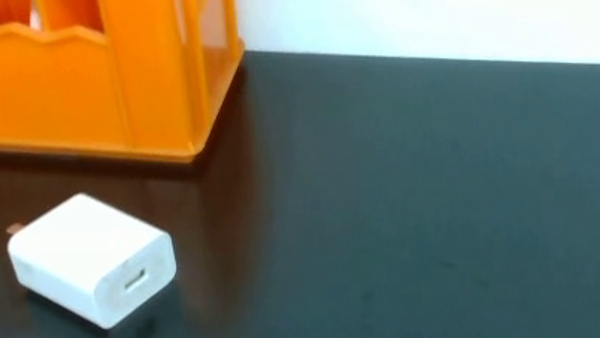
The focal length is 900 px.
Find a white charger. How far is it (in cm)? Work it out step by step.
Pixel: (97, 260)
Edges: (25, 226), (157, 292)
Span in pixels = sqrt((157 - 25)^2 + (292 - 226)^2) = 148 px
True span ≈ 6.4 cm
Depth = focal length * true span / span in pixels = 900 * 6.4 / 148 = 38.9 cm
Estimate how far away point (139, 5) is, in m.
0.44
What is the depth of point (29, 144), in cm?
49.7
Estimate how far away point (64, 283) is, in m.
0.39
